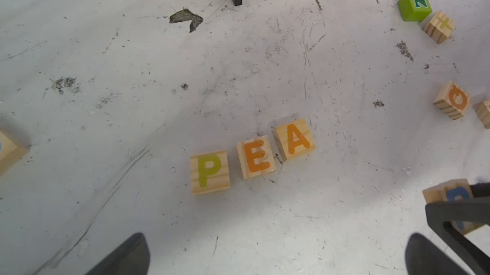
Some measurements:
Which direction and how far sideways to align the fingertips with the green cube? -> right 166 millimetres
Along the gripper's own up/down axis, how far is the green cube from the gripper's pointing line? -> up 46 millimetres
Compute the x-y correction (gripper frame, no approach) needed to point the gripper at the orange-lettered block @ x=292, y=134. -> right 11 millimetres / down 41 millimetres
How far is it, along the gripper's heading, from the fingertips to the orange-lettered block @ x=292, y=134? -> 135 millimetres
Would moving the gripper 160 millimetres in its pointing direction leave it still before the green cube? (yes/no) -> yes
